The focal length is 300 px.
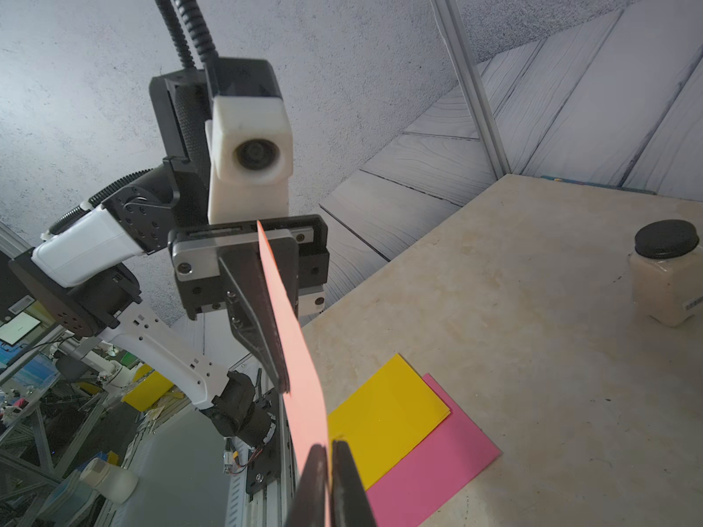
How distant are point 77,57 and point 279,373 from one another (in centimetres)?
72.2

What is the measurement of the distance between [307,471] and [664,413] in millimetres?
386

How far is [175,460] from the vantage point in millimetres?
643

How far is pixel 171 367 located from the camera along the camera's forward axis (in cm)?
43.8

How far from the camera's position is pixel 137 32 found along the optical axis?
53.1cm

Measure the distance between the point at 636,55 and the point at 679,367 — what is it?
386 millimetres

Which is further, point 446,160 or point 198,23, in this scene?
point 446,160

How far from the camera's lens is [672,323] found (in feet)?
1.12

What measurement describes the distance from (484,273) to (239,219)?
482mm

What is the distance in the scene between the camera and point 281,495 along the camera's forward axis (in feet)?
1.44

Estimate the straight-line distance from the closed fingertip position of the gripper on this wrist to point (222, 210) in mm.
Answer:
135

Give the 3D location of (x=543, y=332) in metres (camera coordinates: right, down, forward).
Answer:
(0.257, 0.088, 0.414)

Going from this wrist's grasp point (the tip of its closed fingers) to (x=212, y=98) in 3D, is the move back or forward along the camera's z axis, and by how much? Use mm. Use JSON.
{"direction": "forward", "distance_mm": 27}

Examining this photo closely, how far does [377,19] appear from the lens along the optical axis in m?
0.62

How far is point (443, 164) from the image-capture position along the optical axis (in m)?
0.75

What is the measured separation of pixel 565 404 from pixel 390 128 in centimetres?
58.0

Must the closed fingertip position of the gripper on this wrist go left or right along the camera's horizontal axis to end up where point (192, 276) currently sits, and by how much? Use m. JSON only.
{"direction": "left", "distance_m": 0.086}

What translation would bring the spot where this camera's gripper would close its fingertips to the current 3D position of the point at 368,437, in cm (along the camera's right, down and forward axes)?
(3.1, 18.7, 34.1)

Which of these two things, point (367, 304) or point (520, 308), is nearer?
point (520, 308)

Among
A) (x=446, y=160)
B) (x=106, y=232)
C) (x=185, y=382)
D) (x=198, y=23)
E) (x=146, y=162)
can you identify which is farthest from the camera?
(x=446, y=160)

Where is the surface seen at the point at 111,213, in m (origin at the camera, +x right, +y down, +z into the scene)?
(-0.243, -0.047, 0.285)

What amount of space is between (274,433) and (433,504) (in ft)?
1.01

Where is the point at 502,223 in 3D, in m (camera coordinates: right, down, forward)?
(0.301, -0.072, 0.624)

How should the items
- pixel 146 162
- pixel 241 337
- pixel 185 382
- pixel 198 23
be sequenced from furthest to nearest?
pixel 146 162, pixel 185 382, pixel 241 337, pixel 198 23

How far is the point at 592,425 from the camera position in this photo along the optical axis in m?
0.32

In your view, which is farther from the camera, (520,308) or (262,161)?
(520,308)

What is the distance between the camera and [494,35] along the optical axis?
612 mm
